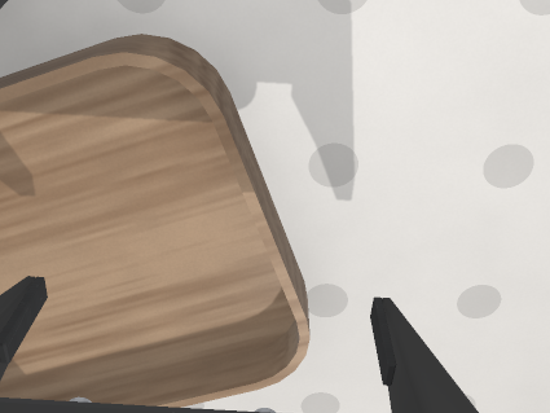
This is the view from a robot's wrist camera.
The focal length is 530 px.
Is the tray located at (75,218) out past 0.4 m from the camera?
no

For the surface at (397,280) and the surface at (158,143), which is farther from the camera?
the surface at (397,280)

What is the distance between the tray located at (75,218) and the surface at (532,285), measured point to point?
about 0.156 m

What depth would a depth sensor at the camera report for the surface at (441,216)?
about 0.175 m

